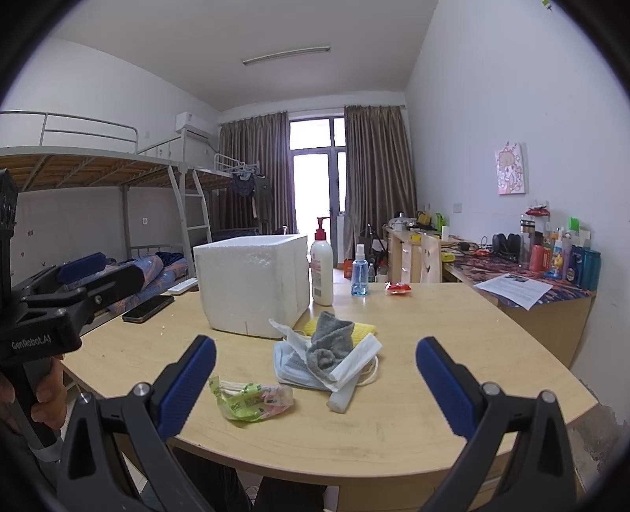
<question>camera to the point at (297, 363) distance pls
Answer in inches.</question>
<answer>10.9in</answer>
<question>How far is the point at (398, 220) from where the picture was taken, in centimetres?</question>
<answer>290.9cm</answer>
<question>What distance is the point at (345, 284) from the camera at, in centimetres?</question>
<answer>69.0cm</answer>
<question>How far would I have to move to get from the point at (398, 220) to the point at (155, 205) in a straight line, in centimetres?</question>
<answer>317.4cm</answer>
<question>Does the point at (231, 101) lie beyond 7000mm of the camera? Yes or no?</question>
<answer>no</answer>
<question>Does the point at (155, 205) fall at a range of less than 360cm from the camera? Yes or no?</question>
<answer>yes</answer>
